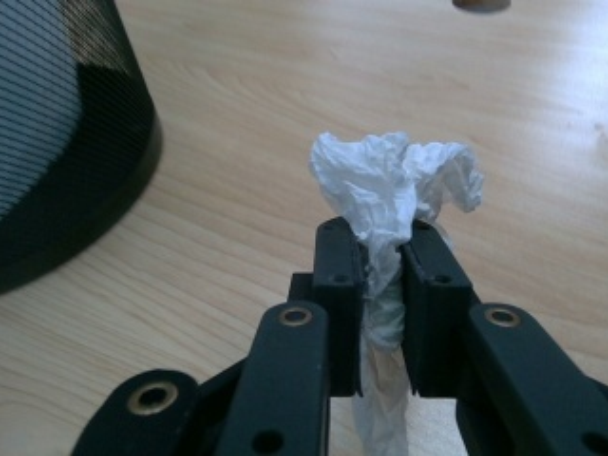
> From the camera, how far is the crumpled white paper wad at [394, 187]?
I'd estimate 9.9 cm.
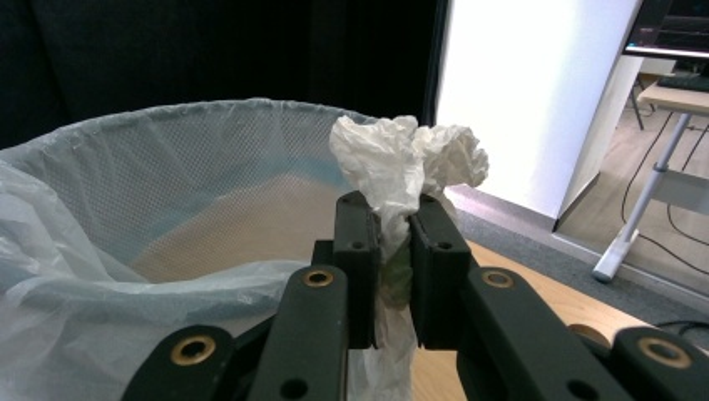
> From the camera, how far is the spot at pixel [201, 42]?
I'd estimate 118.2 cm.
